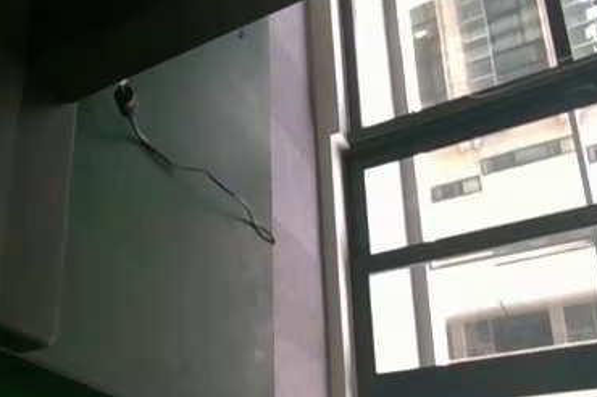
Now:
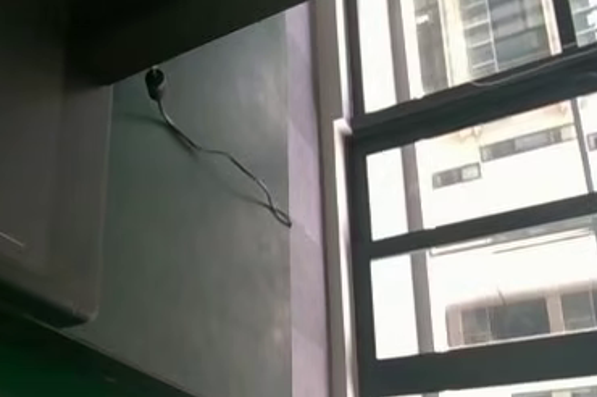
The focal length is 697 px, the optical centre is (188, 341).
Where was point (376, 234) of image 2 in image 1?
[375, 248]
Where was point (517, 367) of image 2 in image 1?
[518, 380]
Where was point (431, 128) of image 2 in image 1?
[429, 141]
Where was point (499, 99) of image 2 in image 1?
[496, 111]
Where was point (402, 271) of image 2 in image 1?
[402, 285]
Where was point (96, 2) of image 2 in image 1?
[54, 21]
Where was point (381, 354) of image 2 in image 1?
[381, 368]
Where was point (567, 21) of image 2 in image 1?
[562, 35]
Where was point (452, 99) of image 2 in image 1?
[449, 112]
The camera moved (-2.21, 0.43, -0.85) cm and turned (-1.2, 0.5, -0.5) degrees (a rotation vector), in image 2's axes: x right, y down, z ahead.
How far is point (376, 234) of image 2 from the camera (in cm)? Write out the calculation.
Match in image 1: (375, 248)
Lens distortion: small
Without the rotation = (375, 248) rotated by (1.2, -0.5, 0.5) degrees = (370, 235)
Shift in x = 370 - 376 = -6 px, too small to triangulate
Estimated depth ≈ 211.7 cm
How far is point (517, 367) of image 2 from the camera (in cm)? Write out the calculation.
Match in image 1: (518, 380)
Lens distortion: small
Without the rotation = (518, 380) rotated by (1.2, -0.5, 0.5) degrees = (510, 368)
Shift in x = 510 - 517 = -7 px, too small to triangulate
Estimated depth ≈ 181.9 cm
